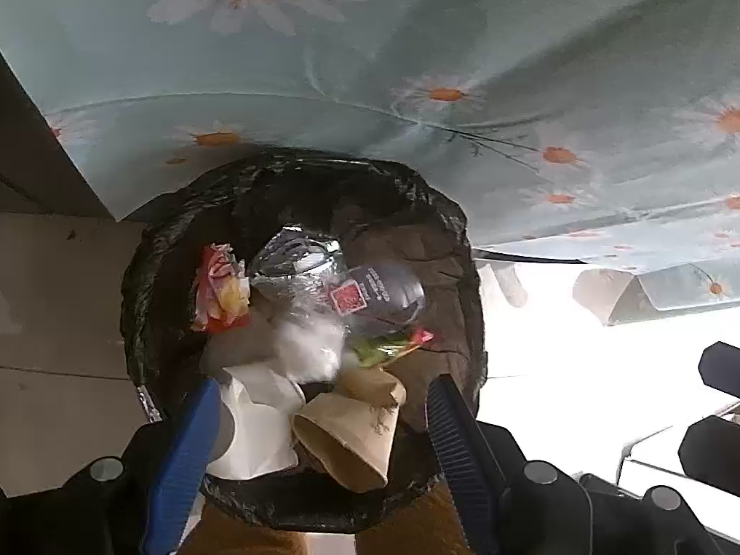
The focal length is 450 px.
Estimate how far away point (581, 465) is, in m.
1.083
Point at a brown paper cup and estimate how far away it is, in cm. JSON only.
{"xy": [354, 444], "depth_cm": 27.4}
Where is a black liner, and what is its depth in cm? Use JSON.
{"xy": [152, 296], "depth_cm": 23.4}
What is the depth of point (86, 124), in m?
0.172
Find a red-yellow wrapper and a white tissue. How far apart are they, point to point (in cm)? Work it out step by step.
Red-yellow wrapper: pixel (220, 289), depth: about 31.3 cm
White tissue: pixel (257, 427), depth: about 26.3 cm
Offset in the image plane: about 9.0 cm
Depth offset = 31.3 - 26.3 = 5.0 cm
Straight-line distance = sqrt(offset in the image plane^2 + depth offset^2) = sqrt(9.0^2 + 5.0^2) = 10.3 cm
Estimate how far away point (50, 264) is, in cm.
65.6
